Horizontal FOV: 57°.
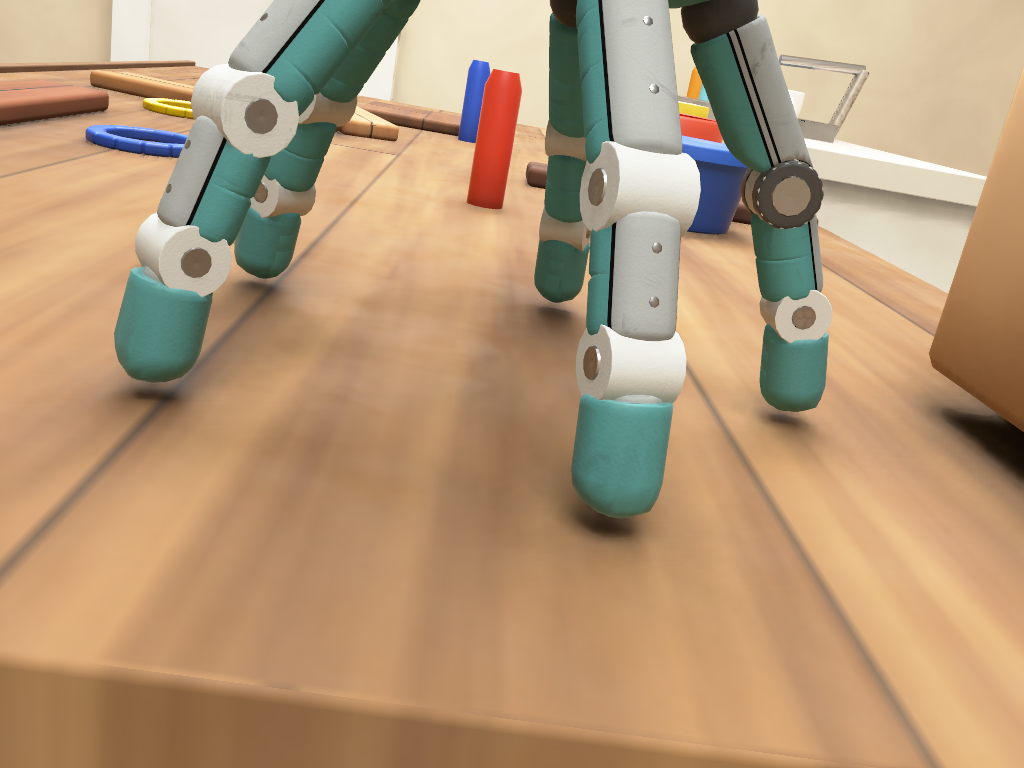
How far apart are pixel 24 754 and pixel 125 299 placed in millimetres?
104

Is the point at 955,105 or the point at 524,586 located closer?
the point at 524,586

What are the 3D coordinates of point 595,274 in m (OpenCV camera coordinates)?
(0.016, -0.021, 0.184)

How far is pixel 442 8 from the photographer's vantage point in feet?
11.01

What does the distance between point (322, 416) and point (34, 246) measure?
157mm

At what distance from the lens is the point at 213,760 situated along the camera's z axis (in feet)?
0.43

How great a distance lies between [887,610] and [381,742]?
102mm

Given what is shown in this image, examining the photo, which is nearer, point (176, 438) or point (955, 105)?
point (176, 438)

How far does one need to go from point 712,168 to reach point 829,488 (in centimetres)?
40.0

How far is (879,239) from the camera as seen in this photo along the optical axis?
1.78 meters

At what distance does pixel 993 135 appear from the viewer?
3.53 meters

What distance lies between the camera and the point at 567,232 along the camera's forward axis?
33.5 centimetres

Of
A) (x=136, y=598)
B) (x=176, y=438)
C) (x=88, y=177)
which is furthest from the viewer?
(x=88, y=177)

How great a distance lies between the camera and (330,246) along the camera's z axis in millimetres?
394

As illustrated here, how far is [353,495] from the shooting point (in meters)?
0.19

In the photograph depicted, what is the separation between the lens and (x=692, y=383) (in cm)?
29.9

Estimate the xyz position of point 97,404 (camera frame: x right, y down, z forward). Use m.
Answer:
(-0.090, 0.004, 0.206)

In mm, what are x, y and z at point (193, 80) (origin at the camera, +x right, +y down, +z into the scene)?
(-362, -345, 1083)

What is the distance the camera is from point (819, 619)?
0.17 meters

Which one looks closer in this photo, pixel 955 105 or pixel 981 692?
pixel 981 692

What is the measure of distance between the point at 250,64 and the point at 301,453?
8.2 cm

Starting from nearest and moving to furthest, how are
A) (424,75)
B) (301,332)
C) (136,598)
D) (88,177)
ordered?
1. (136,598)
2. (301,332)
3. (88,177)
4. (424,75)

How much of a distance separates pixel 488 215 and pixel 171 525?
0.40 meters
